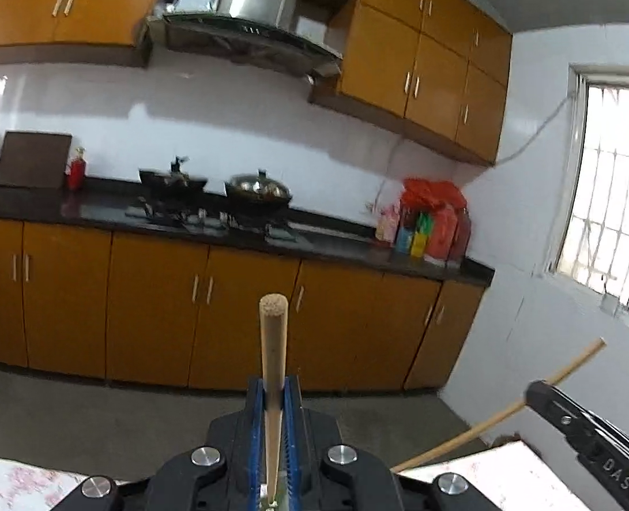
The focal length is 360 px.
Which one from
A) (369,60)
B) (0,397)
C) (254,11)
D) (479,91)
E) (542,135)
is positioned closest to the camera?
(0,397)

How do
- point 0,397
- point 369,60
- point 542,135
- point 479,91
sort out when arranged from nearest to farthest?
point 0,397 → point 369,60 → point 542,135 → point 479,91

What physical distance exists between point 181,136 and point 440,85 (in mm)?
1402

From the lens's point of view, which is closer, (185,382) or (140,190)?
(185,382)

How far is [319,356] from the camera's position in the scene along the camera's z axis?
64.65 inches

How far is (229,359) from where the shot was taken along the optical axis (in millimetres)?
1481

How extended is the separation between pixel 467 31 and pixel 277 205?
159.3 centimetres

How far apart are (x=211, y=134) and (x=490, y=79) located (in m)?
1.701

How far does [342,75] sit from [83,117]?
4.268 feet

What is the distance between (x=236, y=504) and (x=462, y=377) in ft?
7.274

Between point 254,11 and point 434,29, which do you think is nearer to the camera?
point 254,11

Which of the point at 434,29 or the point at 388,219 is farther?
the point at 388,219

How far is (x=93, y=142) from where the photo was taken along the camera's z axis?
150.1cm

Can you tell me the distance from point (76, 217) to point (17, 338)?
2.013ft

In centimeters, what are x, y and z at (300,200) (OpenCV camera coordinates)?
(-7.5, -31.1, 199.6)

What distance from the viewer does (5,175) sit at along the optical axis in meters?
1.274

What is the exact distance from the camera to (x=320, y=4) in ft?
5.528

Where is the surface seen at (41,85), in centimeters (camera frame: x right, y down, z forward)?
(-137.9, -96.6, 130.1)

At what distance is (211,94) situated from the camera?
1.674 meters

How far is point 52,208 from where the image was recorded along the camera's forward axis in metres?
1.129

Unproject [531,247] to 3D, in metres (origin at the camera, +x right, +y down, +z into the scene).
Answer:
(1.198, -0.079, 1.696)

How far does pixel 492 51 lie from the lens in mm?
1781

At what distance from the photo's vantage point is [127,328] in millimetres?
1277
